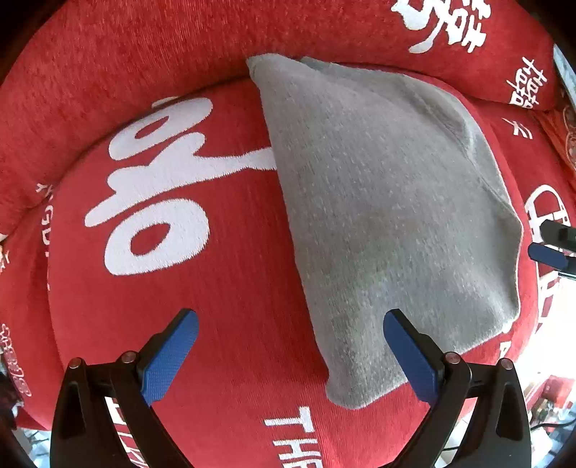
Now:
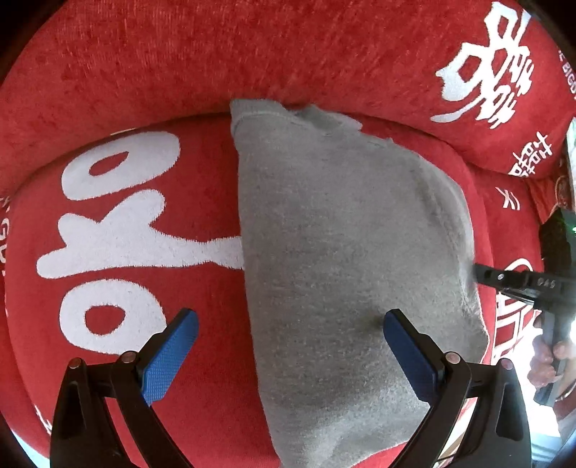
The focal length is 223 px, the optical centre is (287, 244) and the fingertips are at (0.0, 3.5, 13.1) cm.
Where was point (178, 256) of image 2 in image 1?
[219, 169]
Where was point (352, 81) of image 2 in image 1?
[331, 28]
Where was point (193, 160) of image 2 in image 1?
[224, 107]
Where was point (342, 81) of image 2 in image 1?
[323, 29]
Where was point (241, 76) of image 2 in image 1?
[249, 38]
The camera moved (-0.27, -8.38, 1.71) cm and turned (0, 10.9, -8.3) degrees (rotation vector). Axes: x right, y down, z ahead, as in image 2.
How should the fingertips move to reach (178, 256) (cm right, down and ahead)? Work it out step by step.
Same point in image 1: (219, 169)
Lens distortion: too large to triangulate
Depth by eye ≈ 14.8 cm
Right of the camera ≈ -7.9 cm
Down from the camera ≈ 0.8 cm
Offset = (right, down, depth) - fingertips = (-7.9, 0.8, 14.8) - (0.0, 3.5, 13.1) = (-7.9, -2.7, 1.7) cm
Would closing now pinch that exact spot? no
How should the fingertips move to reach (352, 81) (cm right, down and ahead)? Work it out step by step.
Same point in image 1: (331, 28)
Lens distortion: too large to triangulate
Depth by eye ≈ 12.9 cm
Right of the camera ≈ 4.9 cm
Down from the camera ≈ -12.3 cm
Offset = (right, down, depth) - fingertips = (4.9, -12.3, 12.9) - (0.0, 3.5, 13.1) = (4.9, -15.8, -0.2) cm
Would closing now pinch that exact spot? no
